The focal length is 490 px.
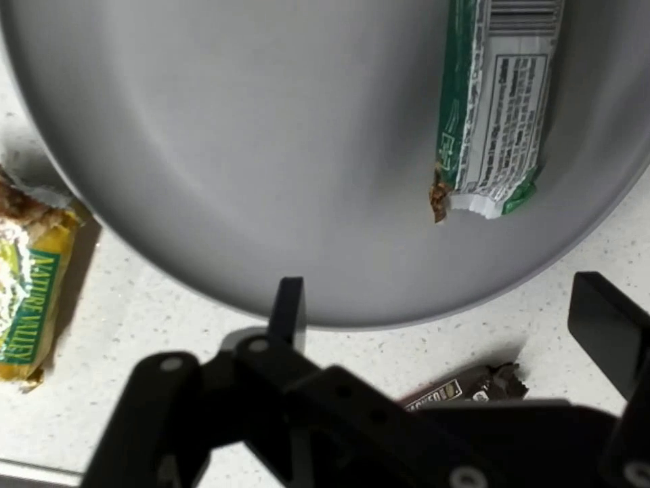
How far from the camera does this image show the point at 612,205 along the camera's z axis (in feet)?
0.721

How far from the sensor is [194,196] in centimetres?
22.2

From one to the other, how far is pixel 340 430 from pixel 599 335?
9.3 centimetres

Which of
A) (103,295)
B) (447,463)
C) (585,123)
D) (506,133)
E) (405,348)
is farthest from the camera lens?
(405,348)

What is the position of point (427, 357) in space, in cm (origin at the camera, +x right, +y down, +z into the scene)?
(5.8, 6.4, 27.9)

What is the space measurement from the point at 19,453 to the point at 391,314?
0.233 meters

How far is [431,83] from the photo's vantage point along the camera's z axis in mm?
204

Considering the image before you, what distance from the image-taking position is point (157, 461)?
8.1 cm

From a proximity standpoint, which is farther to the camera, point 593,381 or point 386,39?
point 593,381

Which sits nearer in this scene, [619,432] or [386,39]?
[619,432]

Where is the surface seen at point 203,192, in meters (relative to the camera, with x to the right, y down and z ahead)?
(-0.054, -0.023, 0.222)

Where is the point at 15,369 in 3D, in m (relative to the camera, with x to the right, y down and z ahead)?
(-0.144, 0.058, 0.237)

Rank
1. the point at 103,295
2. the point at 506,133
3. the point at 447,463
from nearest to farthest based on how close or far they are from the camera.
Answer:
the point at 447,463 → the point at 506,133 → the point at 103,295

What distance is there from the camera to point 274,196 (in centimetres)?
22.5

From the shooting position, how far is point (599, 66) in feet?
0.665

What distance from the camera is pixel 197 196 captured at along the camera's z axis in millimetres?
222

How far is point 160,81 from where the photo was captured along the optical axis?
20.0 centimetres

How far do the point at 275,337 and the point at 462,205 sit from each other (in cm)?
12.9

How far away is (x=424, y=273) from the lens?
24.4cm

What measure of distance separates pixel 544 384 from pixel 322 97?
8.49 inches

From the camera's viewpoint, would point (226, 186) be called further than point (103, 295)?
No

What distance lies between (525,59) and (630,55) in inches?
2.34

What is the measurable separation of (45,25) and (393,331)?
0.207 meters
